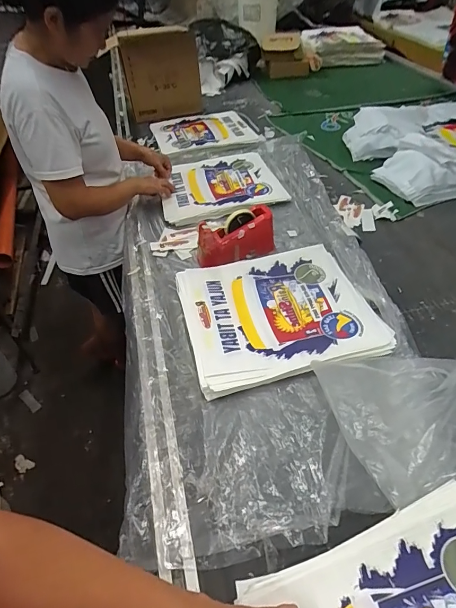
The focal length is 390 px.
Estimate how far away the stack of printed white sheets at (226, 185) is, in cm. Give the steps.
Edges: (164, 219), (290, 195)
True size ~ 41.5 cm
Apparent size = sqrt((290 - 164)**2 + (219 - 195)**2) = 128 px
Depth = focal length * true size / apparent size = 390 * 41.5 / 128 = 126.4 cm
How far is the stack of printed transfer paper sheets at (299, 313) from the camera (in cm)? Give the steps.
Edges: (198, 381), (393, 330)
True size ~ 44.2 cm
Apparent size = sqrt((393 - 198)**2 + (381 - 330)**2) = 202 px
Depth = focal length * true size / apparent size = 390 * 44.2 / 202 = 85.3 cm
